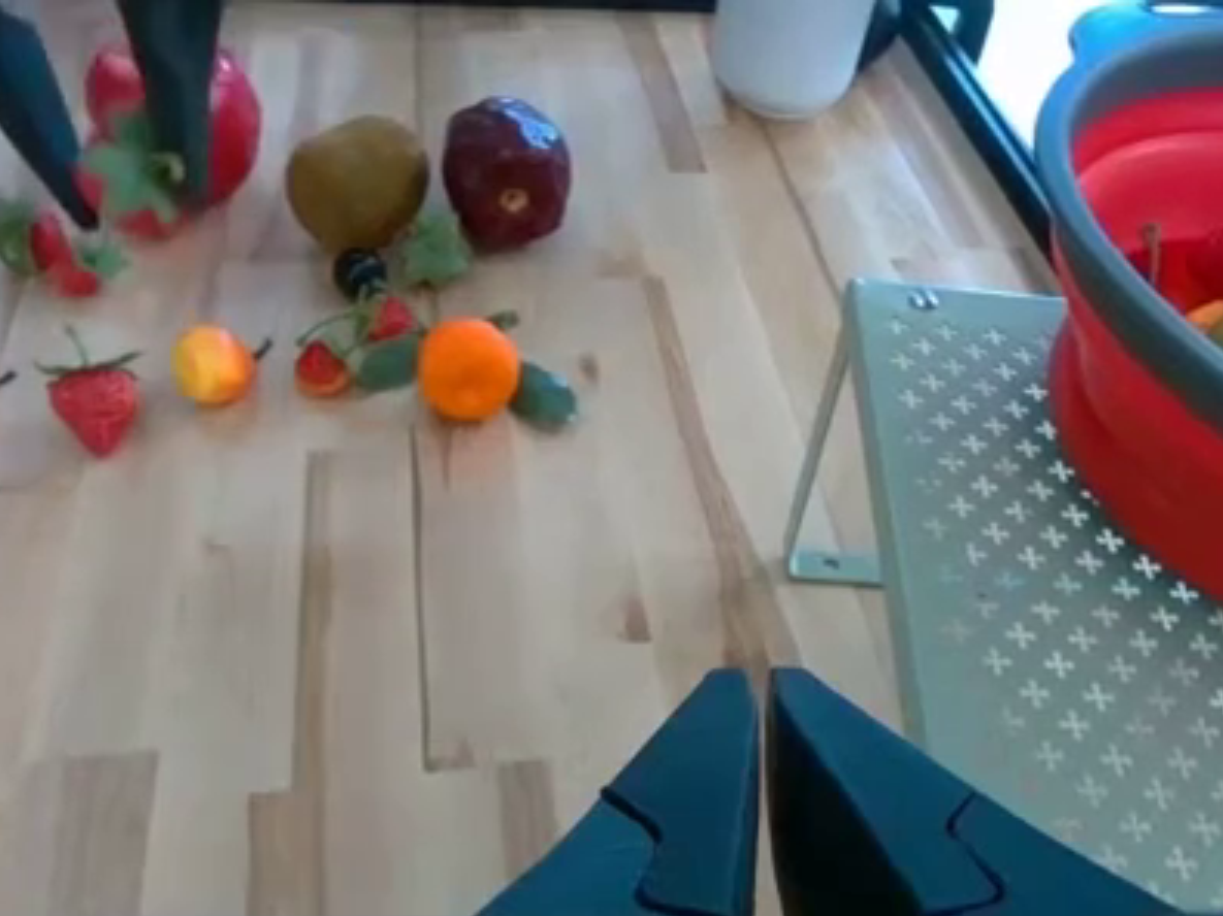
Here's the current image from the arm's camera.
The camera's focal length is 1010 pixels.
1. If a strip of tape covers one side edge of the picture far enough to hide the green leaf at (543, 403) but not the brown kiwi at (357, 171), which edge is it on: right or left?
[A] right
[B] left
A
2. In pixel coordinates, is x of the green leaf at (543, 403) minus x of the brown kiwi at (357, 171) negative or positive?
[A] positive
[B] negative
A
